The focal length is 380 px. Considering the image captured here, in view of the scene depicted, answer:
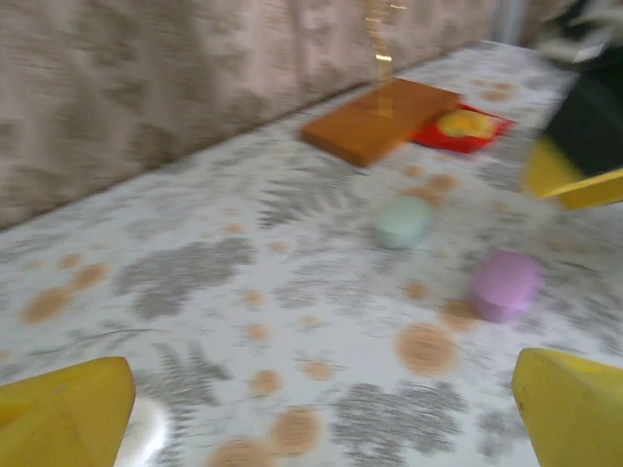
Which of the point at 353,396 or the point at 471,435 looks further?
the point at 353,396

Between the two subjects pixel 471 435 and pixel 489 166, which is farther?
pixel 489 166

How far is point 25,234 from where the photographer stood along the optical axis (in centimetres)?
42.0

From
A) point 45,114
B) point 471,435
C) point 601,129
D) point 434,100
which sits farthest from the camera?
point 434,100

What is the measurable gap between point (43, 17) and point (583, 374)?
19.80 inches

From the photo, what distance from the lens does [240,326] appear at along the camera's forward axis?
0.989 ft

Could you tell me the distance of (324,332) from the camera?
0.290m

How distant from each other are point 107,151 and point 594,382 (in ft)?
1.706

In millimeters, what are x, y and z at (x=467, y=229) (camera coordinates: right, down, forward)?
(145, -5, 358)

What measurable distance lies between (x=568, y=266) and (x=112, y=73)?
1.656 ft

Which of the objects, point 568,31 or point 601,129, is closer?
point 601,129

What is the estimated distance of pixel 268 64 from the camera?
53.2cm

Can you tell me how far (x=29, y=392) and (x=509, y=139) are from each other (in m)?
0.516

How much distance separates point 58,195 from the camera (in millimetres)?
460

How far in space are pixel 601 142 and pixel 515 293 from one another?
0.385 ft

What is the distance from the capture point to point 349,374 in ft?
0.865

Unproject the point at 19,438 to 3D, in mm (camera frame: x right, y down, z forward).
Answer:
(-47, 33, 60)

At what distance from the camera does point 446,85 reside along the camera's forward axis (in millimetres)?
608

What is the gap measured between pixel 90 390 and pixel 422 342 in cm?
23.8

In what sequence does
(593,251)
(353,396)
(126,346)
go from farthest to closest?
(593,251)
(126,346)
(353,396)

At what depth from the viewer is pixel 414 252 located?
343 millimetres

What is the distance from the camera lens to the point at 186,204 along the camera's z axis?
431mm

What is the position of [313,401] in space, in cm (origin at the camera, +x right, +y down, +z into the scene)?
(-0.1, 11.2, 25.2)
